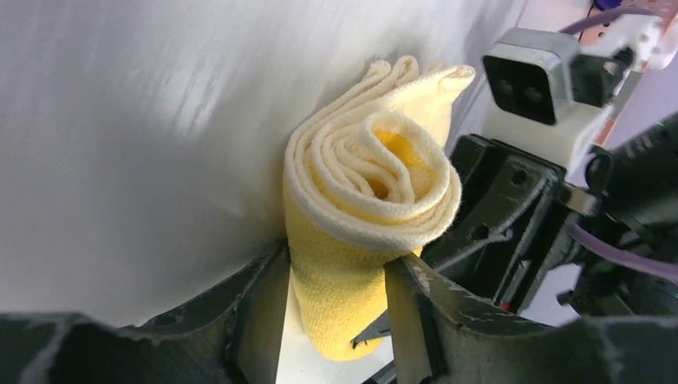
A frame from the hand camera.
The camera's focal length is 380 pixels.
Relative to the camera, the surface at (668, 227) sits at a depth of 21.3 cm.
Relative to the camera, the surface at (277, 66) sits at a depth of 11.0 cm.
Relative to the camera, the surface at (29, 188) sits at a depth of 7.3 cm.
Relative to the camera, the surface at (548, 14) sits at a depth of 32.1 cm.
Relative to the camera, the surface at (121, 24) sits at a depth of 7.4 cm.
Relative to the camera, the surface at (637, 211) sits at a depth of 21.2 cm.
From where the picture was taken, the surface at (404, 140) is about 13.0 cm away.
